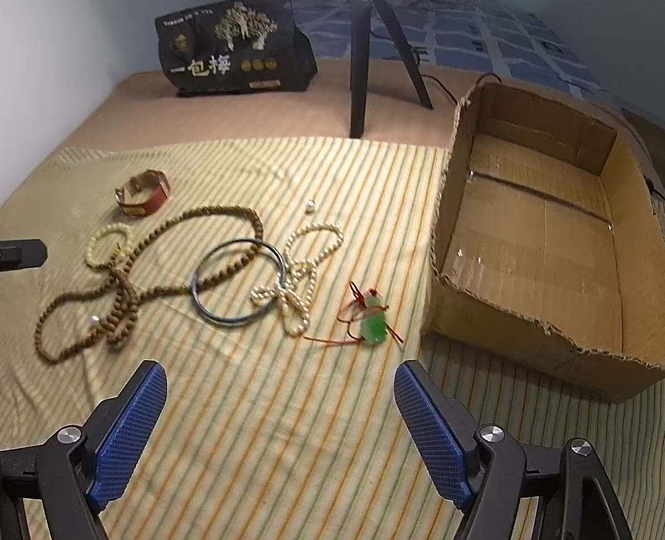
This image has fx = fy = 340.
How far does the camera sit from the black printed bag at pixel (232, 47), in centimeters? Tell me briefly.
The camera sees the black printed bag at pixel (232, 47) at a depth of 39.8 cm.

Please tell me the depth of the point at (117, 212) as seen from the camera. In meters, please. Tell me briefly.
Looking through the camera, the point at (117, 212) is about 0.312 m away.

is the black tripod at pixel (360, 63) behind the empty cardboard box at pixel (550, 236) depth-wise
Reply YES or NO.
YES

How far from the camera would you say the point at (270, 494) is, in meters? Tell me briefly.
The point at (270, 494) lies at roughly 0.156 m from the camera.

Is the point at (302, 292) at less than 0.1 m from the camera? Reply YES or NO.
NO

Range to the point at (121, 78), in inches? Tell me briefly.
In this image, the depth of the point at (121, 78) is roughly 22.0 in.

